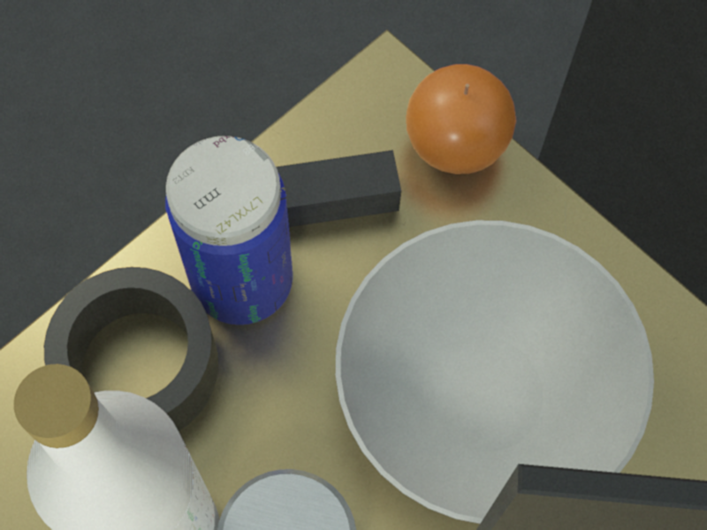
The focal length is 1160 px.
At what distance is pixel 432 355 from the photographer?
77.5 centimetres

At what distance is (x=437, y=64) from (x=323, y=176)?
3.511 feet

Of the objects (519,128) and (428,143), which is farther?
(519,128)

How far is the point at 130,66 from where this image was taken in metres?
1.81

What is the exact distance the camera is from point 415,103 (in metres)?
0.79

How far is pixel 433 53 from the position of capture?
183.0 cm

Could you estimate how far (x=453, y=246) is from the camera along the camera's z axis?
29.89 inches

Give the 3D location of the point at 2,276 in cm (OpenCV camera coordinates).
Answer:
(-50.7, 1.7, 167.4)

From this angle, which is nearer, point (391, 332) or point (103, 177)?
point (391, 332)

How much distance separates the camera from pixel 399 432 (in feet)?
2.44

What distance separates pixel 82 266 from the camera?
168.2cm

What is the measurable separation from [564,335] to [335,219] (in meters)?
0.18

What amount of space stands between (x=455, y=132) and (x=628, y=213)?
2.601ft

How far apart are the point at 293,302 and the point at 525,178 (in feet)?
0.62

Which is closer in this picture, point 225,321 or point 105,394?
point 105,394

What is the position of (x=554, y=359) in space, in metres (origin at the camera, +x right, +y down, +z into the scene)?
(0.134, 0.063, 0.772)

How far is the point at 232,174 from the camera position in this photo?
66.7cm
